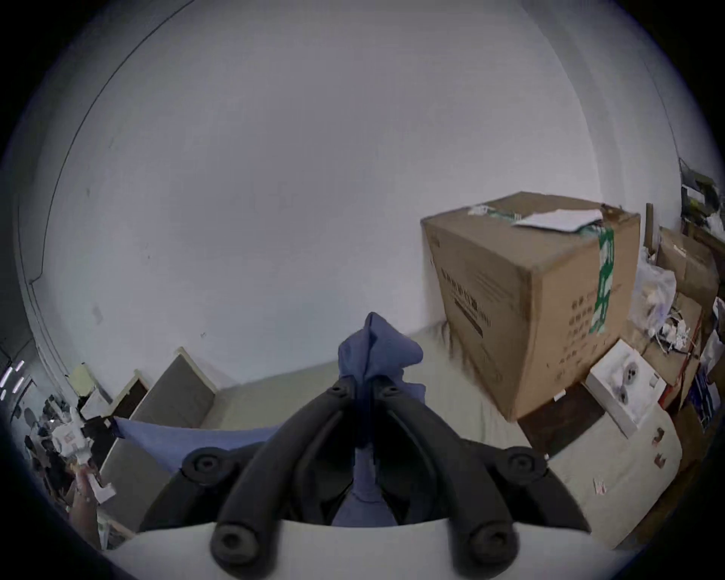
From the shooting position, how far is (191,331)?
3.201ft

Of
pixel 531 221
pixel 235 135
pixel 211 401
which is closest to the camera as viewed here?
pixel 531 221

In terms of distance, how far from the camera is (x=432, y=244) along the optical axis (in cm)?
81.3

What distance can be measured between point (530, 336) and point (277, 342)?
41.08 inches

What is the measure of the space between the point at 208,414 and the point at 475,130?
2.03 metres

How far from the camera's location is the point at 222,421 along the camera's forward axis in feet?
2.80

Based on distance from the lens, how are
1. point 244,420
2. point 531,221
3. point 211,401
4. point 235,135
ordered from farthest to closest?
point 211,401 > point 244,420 > point 235,135 > point 531,221

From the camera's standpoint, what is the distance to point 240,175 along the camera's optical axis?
0.70 meters

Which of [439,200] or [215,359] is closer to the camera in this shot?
[439,200]

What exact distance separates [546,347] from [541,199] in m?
0.59

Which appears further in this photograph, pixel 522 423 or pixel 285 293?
pixel 285 293

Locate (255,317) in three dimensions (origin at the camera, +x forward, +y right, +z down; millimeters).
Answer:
(958, -521, 134)

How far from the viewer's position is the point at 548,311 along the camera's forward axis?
0.30 m

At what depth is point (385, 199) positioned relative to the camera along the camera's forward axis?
781 mm

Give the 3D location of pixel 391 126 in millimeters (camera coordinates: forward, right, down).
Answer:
(659, 112, -626)

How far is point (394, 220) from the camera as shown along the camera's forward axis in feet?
2.68

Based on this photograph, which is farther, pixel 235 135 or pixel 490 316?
pixel 235 135

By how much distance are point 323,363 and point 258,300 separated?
459 millimetres

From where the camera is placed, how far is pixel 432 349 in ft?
2.88

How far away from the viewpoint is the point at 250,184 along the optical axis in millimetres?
718

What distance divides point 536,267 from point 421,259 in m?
0.62

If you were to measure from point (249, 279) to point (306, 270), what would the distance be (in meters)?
0.27

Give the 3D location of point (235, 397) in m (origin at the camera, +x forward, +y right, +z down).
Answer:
(1.024, -0.752, 0.634)
